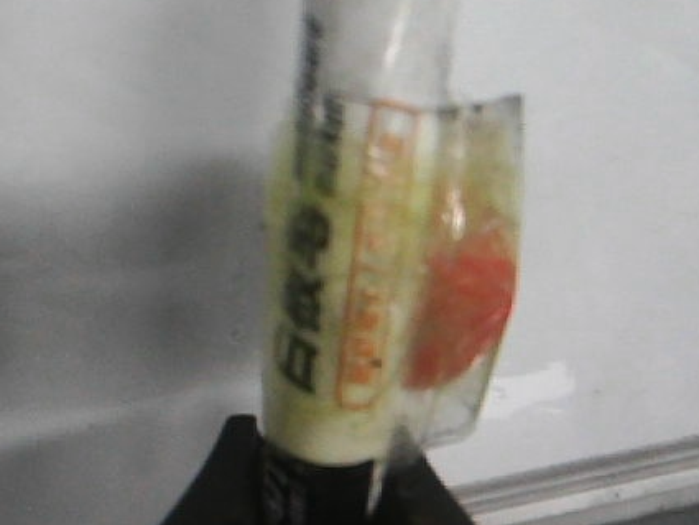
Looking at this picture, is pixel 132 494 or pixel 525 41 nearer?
pixel 525 41

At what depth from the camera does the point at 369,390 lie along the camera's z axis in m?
0.087

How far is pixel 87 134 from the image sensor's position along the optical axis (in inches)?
4.71

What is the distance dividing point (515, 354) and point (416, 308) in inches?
3.25

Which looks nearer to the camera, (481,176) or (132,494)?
(481,176)

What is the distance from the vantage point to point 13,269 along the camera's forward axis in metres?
0.128

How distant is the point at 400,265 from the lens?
0.083m

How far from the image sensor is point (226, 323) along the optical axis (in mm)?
144

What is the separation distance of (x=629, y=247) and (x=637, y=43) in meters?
0.041

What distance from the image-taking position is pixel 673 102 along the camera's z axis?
144mm

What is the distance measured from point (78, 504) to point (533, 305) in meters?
0.098

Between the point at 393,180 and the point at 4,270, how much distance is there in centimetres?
7.8

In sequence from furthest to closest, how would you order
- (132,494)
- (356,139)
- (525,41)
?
(132,494)
(525,41)
(356,139)

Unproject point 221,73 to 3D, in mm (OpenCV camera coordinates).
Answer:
(-19, -28, 120)

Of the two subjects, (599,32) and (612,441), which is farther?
(612,441)

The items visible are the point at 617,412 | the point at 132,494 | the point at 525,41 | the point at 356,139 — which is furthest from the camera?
the point at 617,412

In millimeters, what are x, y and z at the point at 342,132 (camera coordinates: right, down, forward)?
(-1, -12, 77)

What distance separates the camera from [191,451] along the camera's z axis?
16.0 centimetres

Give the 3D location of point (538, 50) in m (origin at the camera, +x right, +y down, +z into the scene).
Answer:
(0.030, -0.034, 0.131)

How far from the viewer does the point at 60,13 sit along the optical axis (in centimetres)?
11.0

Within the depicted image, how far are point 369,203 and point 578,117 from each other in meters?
0.074

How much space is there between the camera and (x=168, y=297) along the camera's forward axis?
13.8cm
